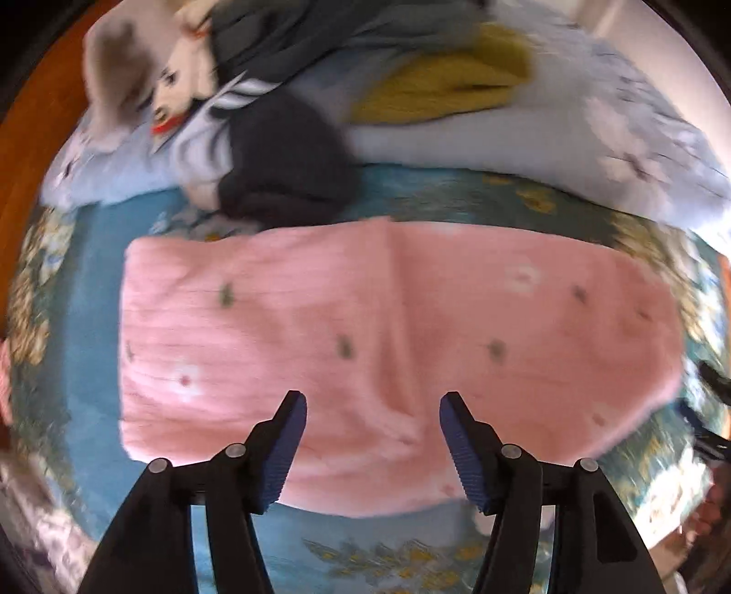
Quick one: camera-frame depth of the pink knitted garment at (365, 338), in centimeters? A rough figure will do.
Maybe 18 cm.
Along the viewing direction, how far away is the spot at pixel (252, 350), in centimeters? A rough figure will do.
Estimated at 19 cm.
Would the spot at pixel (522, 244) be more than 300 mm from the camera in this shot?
no
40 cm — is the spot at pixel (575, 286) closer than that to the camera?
yes
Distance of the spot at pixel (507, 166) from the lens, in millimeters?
Looks like 213 mm.
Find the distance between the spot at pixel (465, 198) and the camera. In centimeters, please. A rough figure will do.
About 22 cm from the camera.
